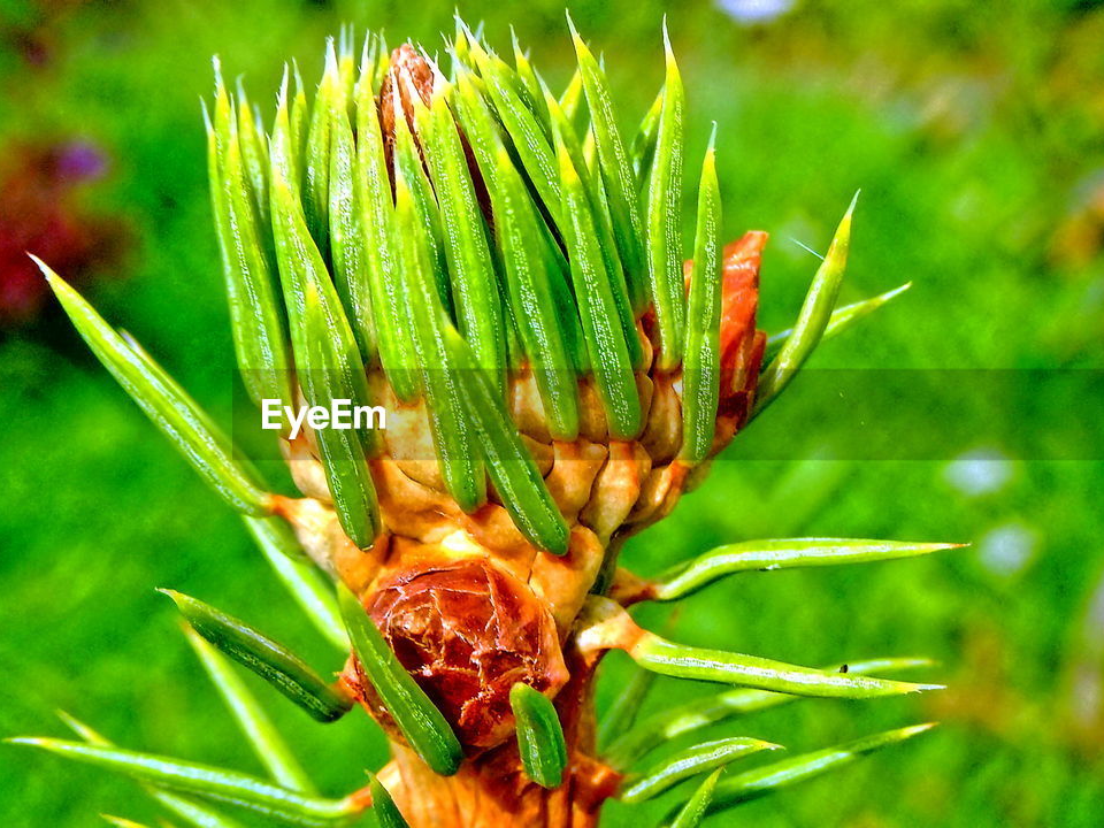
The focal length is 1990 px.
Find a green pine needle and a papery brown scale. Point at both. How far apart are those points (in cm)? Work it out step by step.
Green pine needle: at (667, 219), depth ≈ 9.5 cm
Papery brown scale: at (465, 644), depth ≈ 9.4 cm
Gap in the image plane ≈ 2.2 cm
Depth gap = 9.5 - 9.4 = 0.1 cm
Straight-line distance = √(gap in the image plane² + depth gap²) = √(2.2² + 0.1²) = 2.2 cm
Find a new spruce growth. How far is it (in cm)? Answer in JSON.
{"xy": [484, 442], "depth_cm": 9.0}
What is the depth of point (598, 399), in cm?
9.6
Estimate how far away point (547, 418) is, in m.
0.09
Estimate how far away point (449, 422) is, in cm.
9.0
